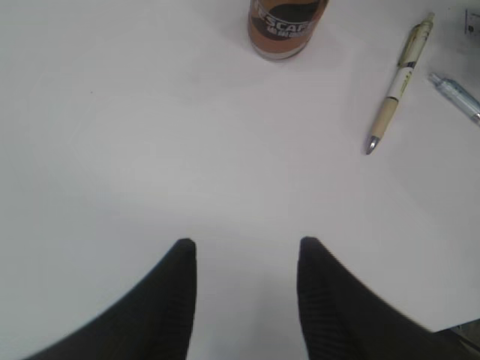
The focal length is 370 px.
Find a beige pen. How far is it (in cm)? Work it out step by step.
Position in the image: (397, 79)
Opposite edges: (367, 153), (426, 17)
Size in the image = √((426 − 367)² + (153 − 17)²) = 148 px
True size ≈ 14.1 cm
Distance = focal length × true size / size in the image = 370 × 14.1 / 148 = 35.2 cm
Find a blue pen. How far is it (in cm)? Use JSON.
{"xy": [459, 100], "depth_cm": 34.1}
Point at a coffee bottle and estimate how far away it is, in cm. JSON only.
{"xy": [285, 25], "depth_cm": 27.4}
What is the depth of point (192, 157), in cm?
32.0
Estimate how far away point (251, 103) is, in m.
0.33
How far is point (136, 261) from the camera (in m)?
0.30
